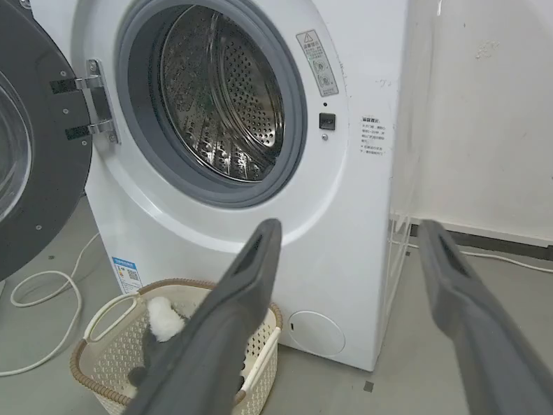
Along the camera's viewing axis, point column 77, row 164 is 63 centimetres out.
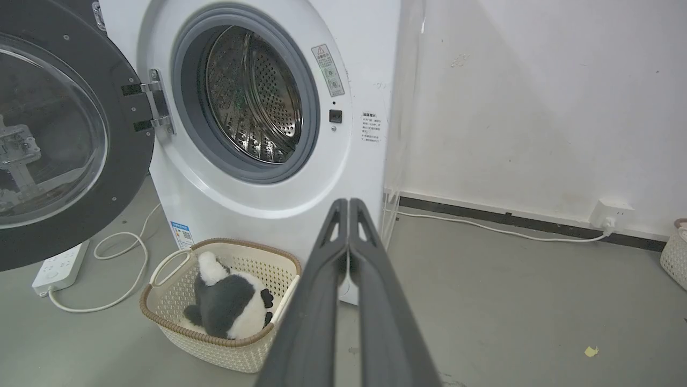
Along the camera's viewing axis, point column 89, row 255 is 82 centimetres out.
